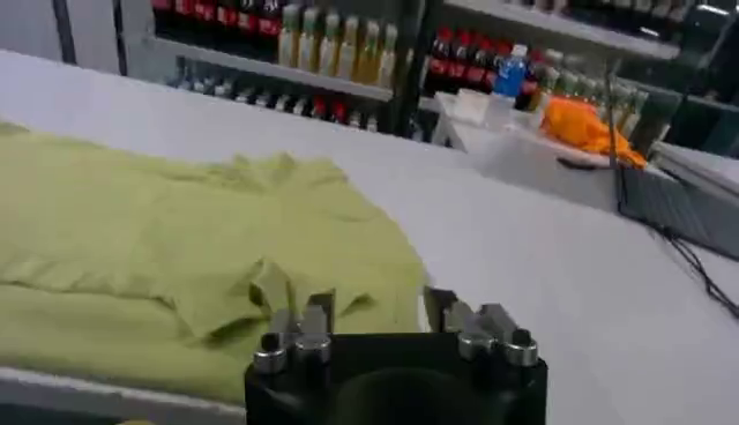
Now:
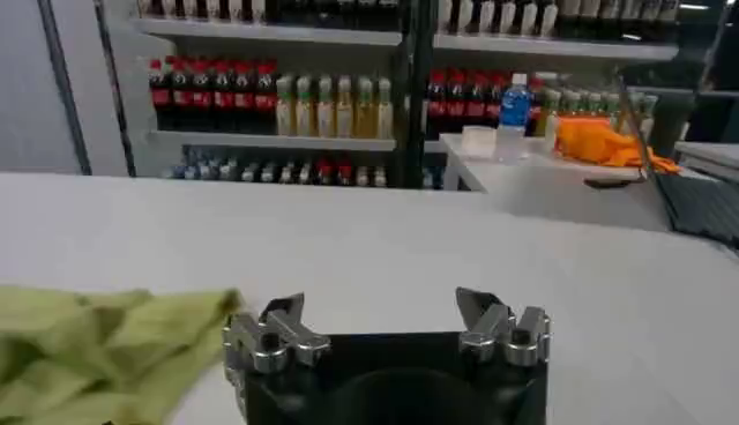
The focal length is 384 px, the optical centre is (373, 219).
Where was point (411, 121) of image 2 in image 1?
[411, 75]
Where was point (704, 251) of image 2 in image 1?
[638, 233]
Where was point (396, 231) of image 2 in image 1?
[379, 171]
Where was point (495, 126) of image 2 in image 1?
[489, 93]
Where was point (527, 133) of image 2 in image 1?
[517, 105]
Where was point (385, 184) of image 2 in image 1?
[376, 130]
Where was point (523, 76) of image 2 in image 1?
[524, 49]
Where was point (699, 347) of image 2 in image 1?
[603, 298]
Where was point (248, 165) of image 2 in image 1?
[243, 90]
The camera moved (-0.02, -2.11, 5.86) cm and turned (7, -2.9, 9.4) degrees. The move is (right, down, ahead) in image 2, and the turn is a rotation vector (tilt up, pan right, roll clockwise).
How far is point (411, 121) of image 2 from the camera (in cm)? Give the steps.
Match in image 1: (411, 75)
Lens distortion: small
With the camera's turn undone = (411, 75) rotated by (-7, 2.9, -9.4) degrees = (409, 120)
Disparity in x = 409 - 411 = -2 px, too small to triangulate
Estimated depth ~ 126.5 cm
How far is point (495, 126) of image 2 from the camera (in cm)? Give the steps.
Match in image 1: (489, 93)
Lens distortion: small
With the camera's turn undone = (489, 93) rotated by (-7, 2.9, -9.4) degrees = (488, 123)
Disparity in x = 488 - 495 = -7 px, too small to triangulate
Estimated depth ~ 141.2 cm
